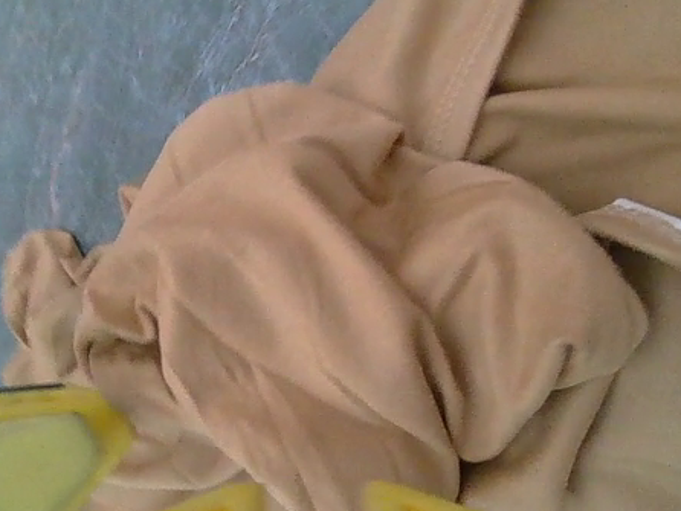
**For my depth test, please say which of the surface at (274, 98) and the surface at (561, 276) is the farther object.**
the surface at (274, 98)

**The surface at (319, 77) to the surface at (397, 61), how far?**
~30 millimeters

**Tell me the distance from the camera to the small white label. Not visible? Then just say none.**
~130 millimeters

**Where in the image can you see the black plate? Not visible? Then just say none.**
none

